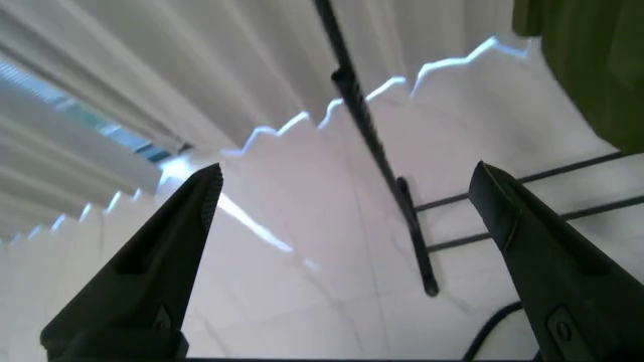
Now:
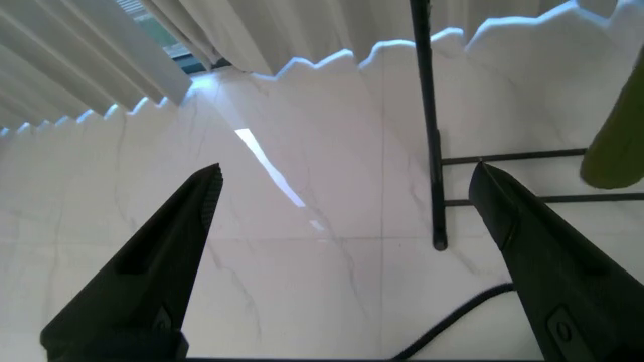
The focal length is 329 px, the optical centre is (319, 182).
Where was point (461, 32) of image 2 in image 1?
[403, 80]
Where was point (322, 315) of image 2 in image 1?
out of view
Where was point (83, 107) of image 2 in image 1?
[55, 214]
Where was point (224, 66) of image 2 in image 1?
[190, 148]
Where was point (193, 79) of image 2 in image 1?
[162, 167]
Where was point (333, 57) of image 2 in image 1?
[293, 122]
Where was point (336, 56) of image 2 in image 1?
[295, 120]
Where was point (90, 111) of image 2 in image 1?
[63, 217]
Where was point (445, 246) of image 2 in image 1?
[436, 291]
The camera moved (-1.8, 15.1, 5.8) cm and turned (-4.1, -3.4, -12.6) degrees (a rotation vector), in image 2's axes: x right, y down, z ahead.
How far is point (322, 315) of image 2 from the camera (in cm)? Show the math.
In image 1: out of view, so can't triangulate
Depth by eye ≈ 93.4 cm
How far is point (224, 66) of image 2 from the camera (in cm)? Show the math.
In image 1: (190, 148)
Lens distortion: small
With the camera's turn undone = (190, 148) rotated by (4.1, 3.4, 12.6) degrees = (223, 100)
Disparity in y = 100 - 66 = 34 px
Pixels from centre = 100 - 182 = -82 px
Depth = (focal length * move down - pixels from centre * move ahead) / disparity = (329 * 15.1 - (-82) * 5.8) / 34 = (4967.9 - (-475.6)) / 34 = 5443.5 / 34 = 160.1 cm
